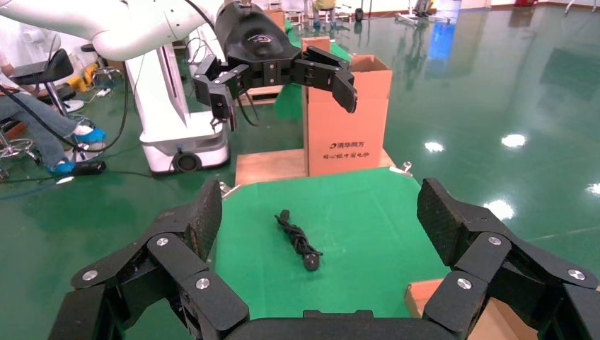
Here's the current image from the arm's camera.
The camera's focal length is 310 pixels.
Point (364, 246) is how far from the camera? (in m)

~0.708 m.

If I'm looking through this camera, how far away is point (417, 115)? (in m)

~2.461 m.

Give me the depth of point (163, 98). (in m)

~1.841 m.

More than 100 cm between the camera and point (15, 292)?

Yes.

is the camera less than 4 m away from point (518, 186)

Yes.

